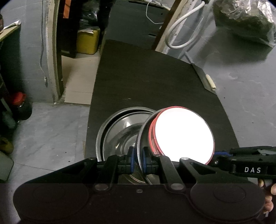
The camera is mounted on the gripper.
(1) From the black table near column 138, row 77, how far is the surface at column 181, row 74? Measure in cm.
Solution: It's about 21.1 centimeters.
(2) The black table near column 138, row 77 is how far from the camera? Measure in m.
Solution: Close to 0.349 meters.
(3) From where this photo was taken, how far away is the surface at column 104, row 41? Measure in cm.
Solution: 103.8 centimeters, roughly.
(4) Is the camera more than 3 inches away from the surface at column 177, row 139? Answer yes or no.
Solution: Yes.
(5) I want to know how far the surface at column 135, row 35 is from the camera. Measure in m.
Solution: It's 0.982 meters away.
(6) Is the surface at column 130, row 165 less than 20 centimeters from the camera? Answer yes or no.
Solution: Yes.
